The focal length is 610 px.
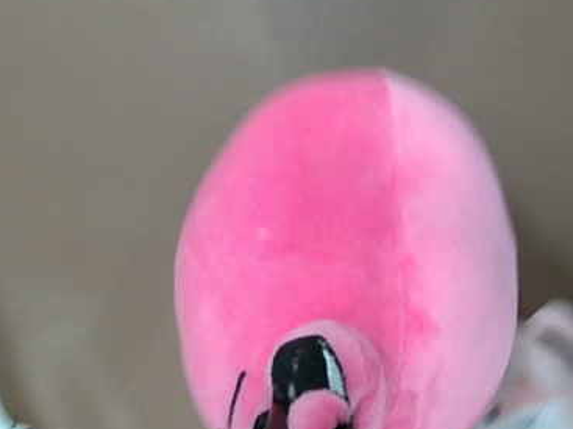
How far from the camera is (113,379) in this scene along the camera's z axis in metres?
0.638

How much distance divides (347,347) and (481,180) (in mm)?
101

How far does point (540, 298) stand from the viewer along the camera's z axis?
0.559m

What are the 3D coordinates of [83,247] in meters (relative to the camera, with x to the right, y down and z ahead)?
(-0.196, 0.032, 0.612)

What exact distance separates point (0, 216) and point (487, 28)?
0.492 metres

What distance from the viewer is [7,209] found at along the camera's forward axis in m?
0.614

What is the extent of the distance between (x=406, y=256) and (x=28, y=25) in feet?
1.623

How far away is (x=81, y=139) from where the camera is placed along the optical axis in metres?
0.589

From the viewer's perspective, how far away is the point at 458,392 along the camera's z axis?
0.674ft

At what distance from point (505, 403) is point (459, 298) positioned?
295 millimetres

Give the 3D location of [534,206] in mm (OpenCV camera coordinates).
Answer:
(231, -7, 541)

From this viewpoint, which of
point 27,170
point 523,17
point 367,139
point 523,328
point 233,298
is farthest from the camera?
point 27,170

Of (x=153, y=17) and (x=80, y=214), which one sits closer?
(x=153, y=17)

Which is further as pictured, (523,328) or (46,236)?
(46,236)

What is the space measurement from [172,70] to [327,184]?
38.3 cm

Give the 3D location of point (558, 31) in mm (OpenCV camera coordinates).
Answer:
(238, -161, 507)

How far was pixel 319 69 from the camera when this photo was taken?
1.787 feet

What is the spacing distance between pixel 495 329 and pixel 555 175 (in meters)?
0.366

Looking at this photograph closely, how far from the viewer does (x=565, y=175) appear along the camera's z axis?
0.532 metres

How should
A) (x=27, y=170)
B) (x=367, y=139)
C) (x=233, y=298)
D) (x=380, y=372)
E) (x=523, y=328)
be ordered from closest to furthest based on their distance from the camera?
1. (x=380, y=372)
2. (x=233, y=298)
3. (x=367, y=139)
4. (x=523, y=328)
5. (x=27, y=170)

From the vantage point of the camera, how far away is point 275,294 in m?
0.201

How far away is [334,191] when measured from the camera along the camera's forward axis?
0.713 ft
